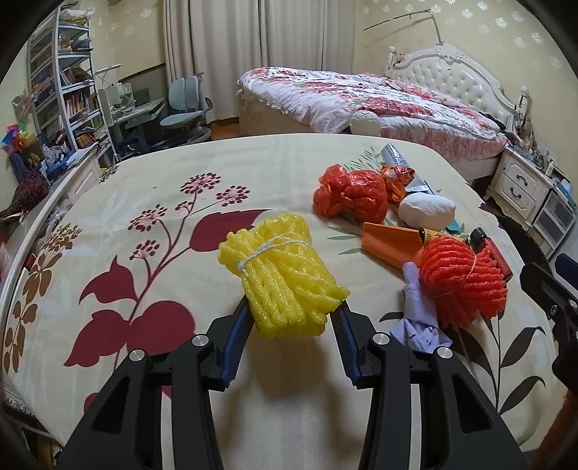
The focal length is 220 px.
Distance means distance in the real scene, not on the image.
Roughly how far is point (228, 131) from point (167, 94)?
0.96m

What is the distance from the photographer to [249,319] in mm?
99

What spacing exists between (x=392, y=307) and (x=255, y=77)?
185.9 cm

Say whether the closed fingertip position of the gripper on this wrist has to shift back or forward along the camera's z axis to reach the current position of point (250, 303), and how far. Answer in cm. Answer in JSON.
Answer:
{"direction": "back", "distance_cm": 3.0}

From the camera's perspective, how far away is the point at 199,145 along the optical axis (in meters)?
0.39

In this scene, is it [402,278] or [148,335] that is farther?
[402,278]

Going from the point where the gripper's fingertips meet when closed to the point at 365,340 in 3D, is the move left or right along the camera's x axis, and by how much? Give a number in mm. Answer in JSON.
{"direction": "right", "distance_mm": 29}

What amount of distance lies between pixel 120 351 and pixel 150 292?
6.0cm

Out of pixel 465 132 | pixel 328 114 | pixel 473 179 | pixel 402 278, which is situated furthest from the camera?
pixel 473 179

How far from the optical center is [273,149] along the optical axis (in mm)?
344

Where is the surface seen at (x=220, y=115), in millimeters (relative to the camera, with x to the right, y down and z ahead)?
(-894, -1627, 2405)

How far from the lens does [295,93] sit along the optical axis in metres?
0.83

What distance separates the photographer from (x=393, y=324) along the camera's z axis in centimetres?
14.1

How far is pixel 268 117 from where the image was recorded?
115.5 centimetres

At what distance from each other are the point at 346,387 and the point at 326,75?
2377mm

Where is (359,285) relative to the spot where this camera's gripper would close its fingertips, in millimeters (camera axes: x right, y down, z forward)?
(54, -2, 35)

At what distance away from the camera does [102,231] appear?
0.22 meters

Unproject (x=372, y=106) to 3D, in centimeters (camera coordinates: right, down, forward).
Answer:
(27.5, -46.0, 60.6)

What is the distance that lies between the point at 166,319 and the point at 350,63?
363.5 centimetres

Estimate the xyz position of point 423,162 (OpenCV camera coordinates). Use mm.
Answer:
(242, -147, 333)

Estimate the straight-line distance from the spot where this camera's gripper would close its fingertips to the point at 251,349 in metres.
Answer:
0.04

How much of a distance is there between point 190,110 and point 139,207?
7.746 ft

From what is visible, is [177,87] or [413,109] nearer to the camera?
[413,109]

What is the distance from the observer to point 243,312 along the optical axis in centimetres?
9.4

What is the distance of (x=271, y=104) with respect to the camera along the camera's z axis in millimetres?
983

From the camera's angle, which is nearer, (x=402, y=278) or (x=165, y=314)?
(x=165, y=314)

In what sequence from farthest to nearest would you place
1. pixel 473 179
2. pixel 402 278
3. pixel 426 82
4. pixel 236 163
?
1. pixel 426 82
2. pixel 473 179
3. pixel 236 163
4. pixel 402 278
